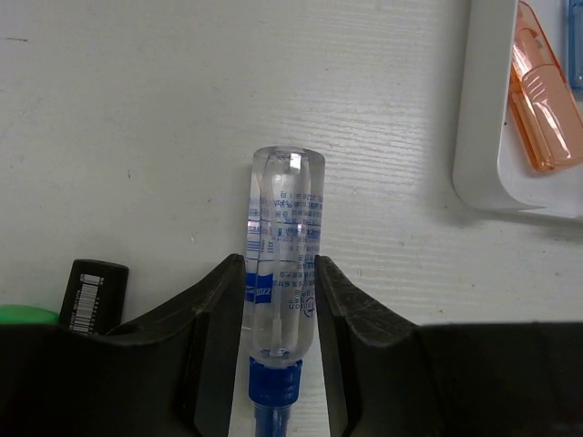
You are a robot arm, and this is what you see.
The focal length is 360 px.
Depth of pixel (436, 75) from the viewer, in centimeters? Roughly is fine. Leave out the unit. 18
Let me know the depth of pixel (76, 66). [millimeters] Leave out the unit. 168
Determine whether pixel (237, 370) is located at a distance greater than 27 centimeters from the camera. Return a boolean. false
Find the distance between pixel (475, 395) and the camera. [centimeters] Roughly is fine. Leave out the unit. 3
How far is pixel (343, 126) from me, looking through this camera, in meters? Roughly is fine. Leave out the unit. 0.18
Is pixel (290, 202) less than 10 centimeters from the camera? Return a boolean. false
